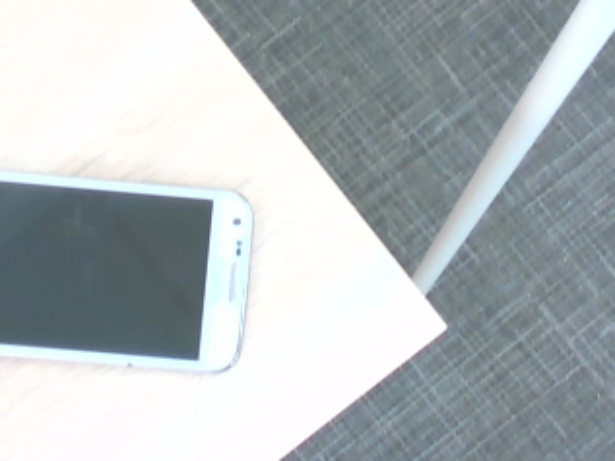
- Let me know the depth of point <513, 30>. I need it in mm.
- 1117 mm.
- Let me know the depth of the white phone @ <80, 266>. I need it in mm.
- 433 mm.
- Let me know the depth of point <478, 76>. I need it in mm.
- 1114 mm.
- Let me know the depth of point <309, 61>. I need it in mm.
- 1114 mm.
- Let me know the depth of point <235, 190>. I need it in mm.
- 439 mm.
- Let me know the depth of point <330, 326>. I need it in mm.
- 436 mm.
